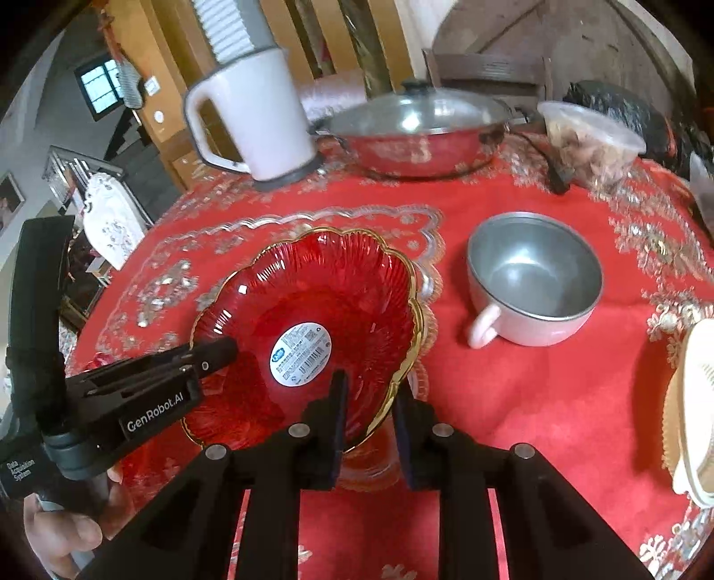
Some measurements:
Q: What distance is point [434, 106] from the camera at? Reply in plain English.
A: The depth of point [434, 106] is 35 centimeters.
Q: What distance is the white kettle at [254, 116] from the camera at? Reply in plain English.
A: The depth of the white kettle at [254, 116] is 32 centimeters.
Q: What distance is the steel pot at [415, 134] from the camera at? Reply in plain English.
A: The depth of the steel pot at [415, 134] is 25 centimeters.
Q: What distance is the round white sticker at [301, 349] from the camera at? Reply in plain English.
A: The depth of the round white sticker at [301, 349] is 16 centimeters.
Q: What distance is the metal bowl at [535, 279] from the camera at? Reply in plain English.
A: The depth of the metal bowl at [535, 279] is 19 centimeters.
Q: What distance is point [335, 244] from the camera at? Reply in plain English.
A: The depth of point [335, 244] is 18 centimeters.
